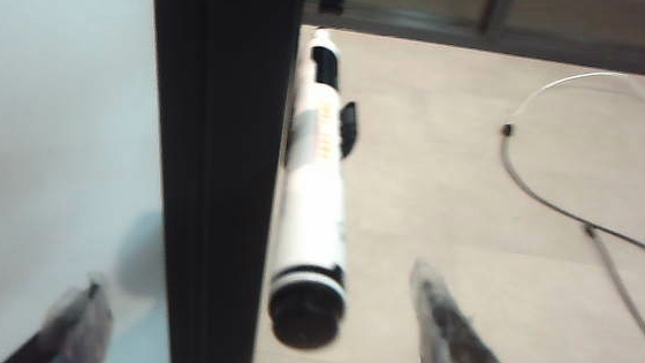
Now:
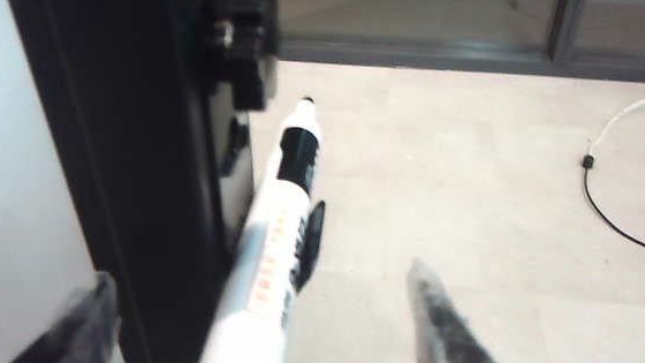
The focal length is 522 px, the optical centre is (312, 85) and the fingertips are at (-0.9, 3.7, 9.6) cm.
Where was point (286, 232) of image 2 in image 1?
[331, 118]
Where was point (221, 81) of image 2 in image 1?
out of view
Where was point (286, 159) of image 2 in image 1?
[320, 68]
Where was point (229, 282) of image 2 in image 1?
[294, 148]
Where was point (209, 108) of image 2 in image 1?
[301, 7]
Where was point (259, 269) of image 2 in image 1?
[318, 139]
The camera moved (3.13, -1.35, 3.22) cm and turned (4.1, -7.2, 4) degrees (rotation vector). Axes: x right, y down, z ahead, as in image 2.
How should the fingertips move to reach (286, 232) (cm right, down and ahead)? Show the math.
Match in image 1: (331, 118)
Lens distortion: small
With the camera's turn undone = (331, 118) rotated by (-4.1, 7.2, -4) degrees = (401, 153)
Parallax in x = 401 - 286 = 115 px
Pixels from centre = 401 - 312 = 89 px
Depth = (focal length * move right - pixels from centre * move ahead) / parallax = (522 * 3.13 - 89 * 3.22) / 115 = (1633.86 - 286.58) / 115 = 1347.28 / 115 = 11.7 cm
Right of the camera = (x - centre x) * depth / focal length = (286 - 312) * 11.7 / 522 = -0.6 cm
Down from the camera = (y - centre y) * depth / focal length = (232 - 85) * 11.7 / 522 = 3.3 cm
Offset = (right, down, depth) - fingertips = (-0.6, 3.3, 11.7) - (-0.9, 3.7, 9.6) = (0.3, -0.4, 2.1) cm
Would the fingertips close on that exact spot? no
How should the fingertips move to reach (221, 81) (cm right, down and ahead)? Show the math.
Match in image 1: out of view, so can't triangulate
Depth: about 9.4 cm
Right of the camera = (x - centre x) * depth / focal length = (221 - 312) * 9.4 / 522 = -1.6 cm
Down from the camera = (y - centre y) * depth / focal length = (81 - 85) * 9.4 / 522 = -0.1 cm
Offset = (right, down, depth) - fingertips = (-1.6, -0.1, 9.4) - (-0.9, 3.7, 9.6) = (-0.7, -3.8, -0.2) cm
Would the fingertips close on that exact spot? no
